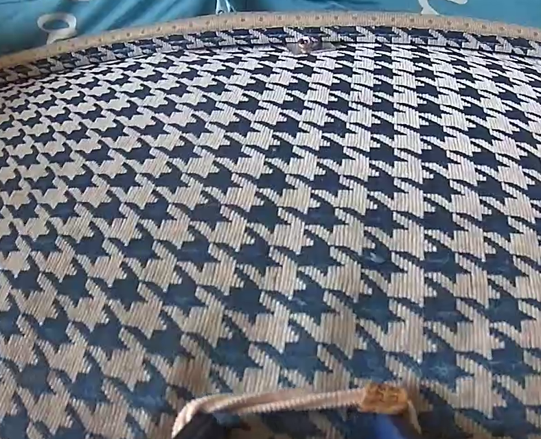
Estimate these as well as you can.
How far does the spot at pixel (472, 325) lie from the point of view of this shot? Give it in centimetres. The camera is 16.6 centimetres from the spot at pixel (472, 325).
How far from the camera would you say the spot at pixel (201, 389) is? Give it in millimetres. That's 160 millimetres.
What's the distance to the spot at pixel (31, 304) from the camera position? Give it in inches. Looks like 7.8 inches.
